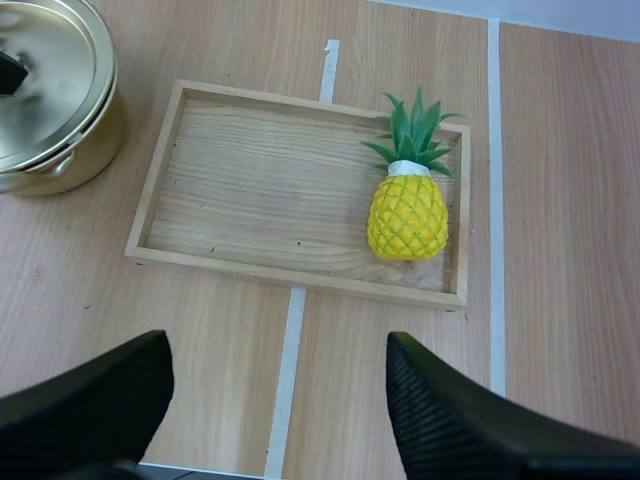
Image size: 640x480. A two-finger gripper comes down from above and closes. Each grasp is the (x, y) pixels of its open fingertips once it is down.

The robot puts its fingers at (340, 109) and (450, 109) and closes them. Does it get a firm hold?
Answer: No

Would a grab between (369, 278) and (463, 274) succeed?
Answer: No

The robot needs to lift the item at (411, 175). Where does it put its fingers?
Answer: [[361, 186], [451, 183]]

